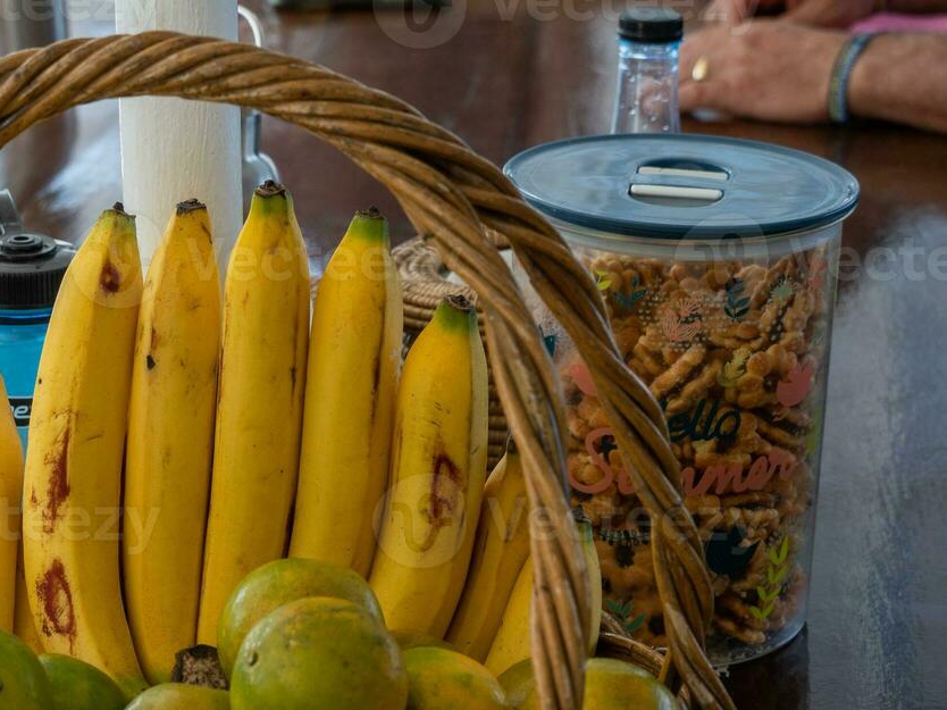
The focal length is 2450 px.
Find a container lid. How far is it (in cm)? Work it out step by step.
Position in the image: (681, 188)
Opposite edges: (504, 170), (854, 194)
Size in pixels = √((854 - 504)² + (194 - 170)²) = 351 px
Real size ≈ 15.4 cm
Depth = focal length × real size / size in pixels = 2450 × 15.4 / 351 = 107.5 cm
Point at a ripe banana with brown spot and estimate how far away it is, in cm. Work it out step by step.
Position in the image: (83, 454)
Opposite edges: (73, 654), (107, 210)
Size in pixels = √((107 - 73)² + (654 - 210)²) = 445 px
Real size ≈ 18.6 cm
Depth = focal length × real size / size in pixels = 2450 × 18.6 / 445 = 102.4 cm
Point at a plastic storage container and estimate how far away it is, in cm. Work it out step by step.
Position in the image: (706, 356)
Opposite edges: (681, 135), (736, 661)
Size in pixels = √((736 - 681)² + (661 - 135)²) = 529 px
Real size ≈ 22.8 cm
Depth = focal length × real size / size in pixels = 2450 × 22.8 / 529 = 105.6 cm
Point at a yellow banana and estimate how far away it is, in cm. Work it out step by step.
Position in the image: (172, 441)
Opposite edges: (154, 682), (189, 201)
Size in pixels = √((189 - 154)² + (682 - 201)²) = 482 px
Real size ≈ 20.1 cm
Depth = focal length × real size / size in pixels = 2450 × 20.1 / 482 = 102.2 cm
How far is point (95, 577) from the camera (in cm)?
103.7
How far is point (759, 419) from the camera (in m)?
1.06
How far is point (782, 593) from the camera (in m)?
1.12
